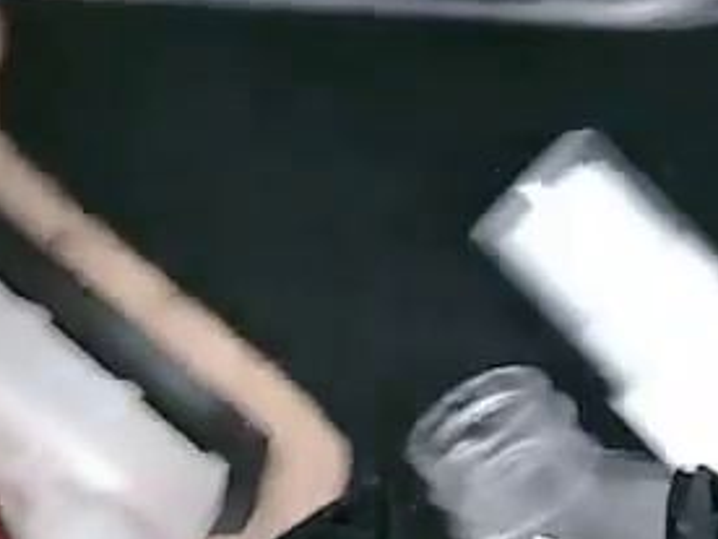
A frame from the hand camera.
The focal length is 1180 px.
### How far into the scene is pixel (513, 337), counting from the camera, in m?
0.148 m

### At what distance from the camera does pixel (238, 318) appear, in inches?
6.1 in

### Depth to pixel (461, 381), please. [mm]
152 mm

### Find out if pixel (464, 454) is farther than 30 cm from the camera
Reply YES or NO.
NO

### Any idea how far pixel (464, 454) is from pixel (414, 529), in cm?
2.1 cm

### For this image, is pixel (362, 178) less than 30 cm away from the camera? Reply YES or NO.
YES

